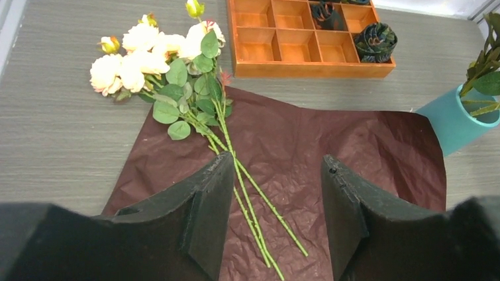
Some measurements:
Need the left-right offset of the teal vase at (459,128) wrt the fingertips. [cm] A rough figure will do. 25 cm right.
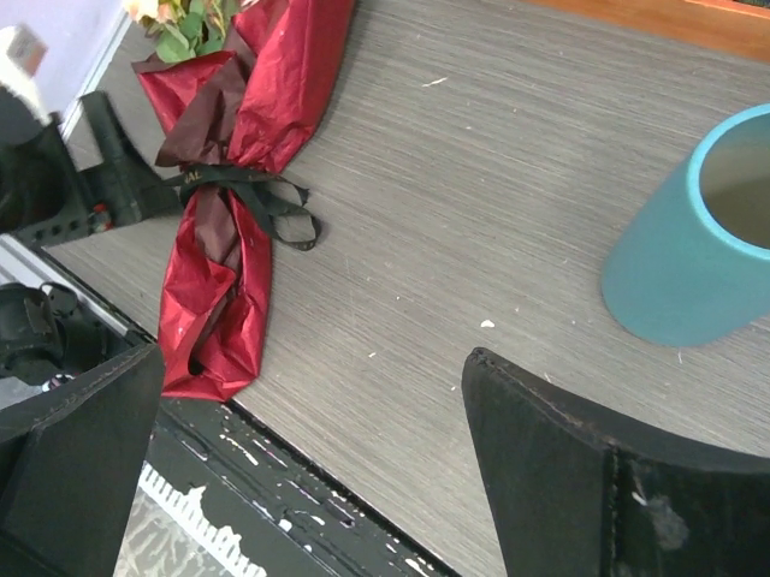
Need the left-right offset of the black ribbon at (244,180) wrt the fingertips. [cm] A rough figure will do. 7 cm left.
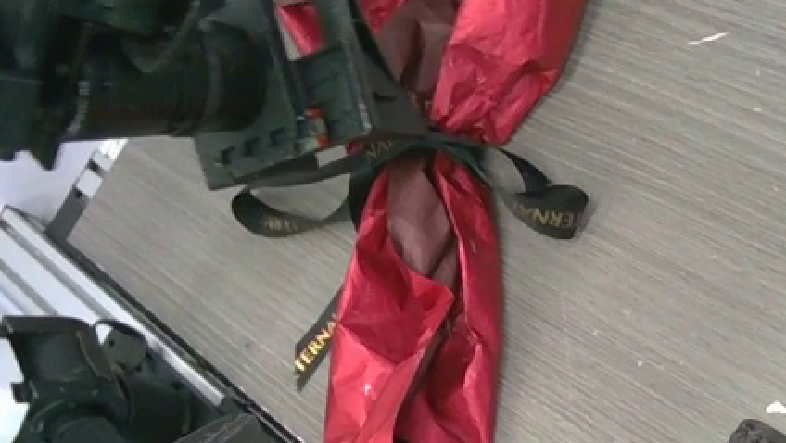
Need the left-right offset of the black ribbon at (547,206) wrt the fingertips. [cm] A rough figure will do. 3 cm right.
